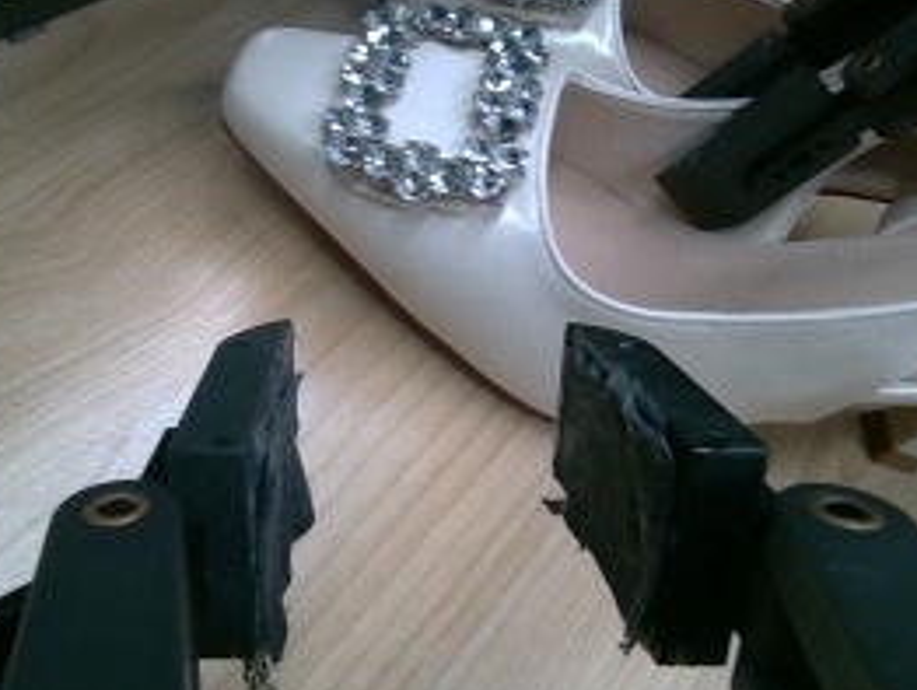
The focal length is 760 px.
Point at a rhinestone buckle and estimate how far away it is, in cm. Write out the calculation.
Location: (397, 173)
Opposite edges: (341, 85), (529, 127)
Size in pixels = √((529 − 341)² + (127 − 85)²) = 193 px
Physical size ≈ 4.0 cm
Depth = focal length × physical size ÷ size in pixels = 760 × 4.0 ÷ 193 = 15.8 cm
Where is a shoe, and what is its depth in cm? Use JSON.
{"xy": [516, 243], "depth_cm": 15.1}
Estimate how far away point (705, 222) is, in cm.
19.0
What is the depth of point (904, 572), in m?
0.061
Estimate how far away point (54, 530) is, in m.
0.068
